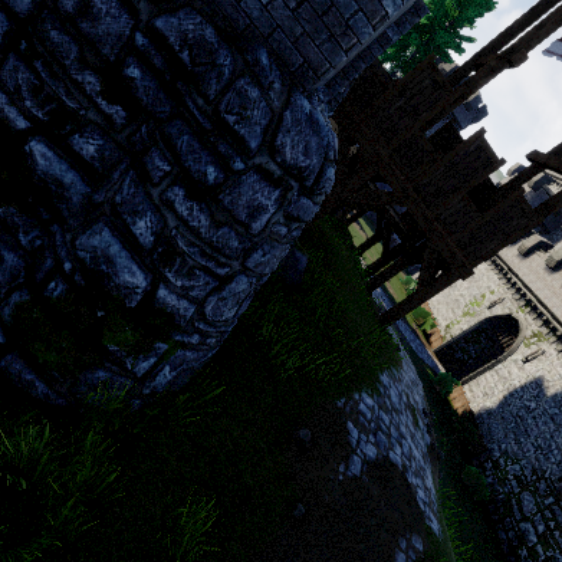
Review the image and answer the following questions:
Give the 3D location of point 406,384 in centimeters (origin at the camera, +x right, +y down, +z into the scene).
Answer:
(330, 271, 1188)

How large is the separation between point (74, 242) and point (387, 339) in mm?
8482

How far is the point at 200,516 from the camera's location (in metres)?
5.50

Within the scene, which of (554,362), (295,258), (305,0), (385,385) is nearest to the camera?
(305,0)

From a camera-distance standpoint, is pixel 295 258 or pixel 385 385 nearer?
pixel 295 258

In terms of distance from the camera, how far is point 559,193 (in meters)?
11.5

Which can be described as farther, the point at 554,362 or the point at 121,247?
the point at 554,362

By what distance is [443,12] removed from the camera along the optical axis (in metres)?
28.8

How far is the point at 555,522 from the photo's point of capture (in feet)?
63.3

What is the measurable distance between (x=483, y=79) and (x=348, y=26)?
7.41 meters

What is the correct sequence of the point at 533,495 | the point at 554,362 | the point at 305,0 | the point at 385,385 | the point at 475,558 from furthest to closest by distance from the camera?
the point at 554,362 > the point at 533,495 > the point at 475,558 > the point at 385,385 > the point at 305,0

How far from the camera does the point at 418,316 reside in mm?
36945

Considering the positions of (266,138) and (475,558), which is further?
(475,558)

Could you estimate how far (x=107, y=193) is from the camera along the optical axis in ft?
16.6

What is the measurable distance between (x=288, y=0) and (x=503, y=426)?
86.3 feet

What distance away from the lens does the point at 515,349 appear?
28.7 m

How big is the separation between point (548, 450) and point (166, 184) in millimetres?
24352

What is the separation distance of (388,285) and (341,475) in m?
30.6

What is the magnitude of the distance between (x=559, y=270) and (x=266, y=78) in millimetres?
32560

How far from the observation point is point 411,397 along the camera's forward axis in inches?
463

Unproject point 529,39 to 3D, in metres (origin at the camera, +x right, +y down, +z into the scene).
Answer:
(5.67, -5.50, 10.06)

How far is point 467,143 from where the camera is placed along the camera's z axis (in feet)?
36.3

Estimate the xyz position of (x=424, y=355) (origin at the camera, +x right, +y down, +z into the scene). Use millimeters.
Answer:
(10149, 5236, 31687)
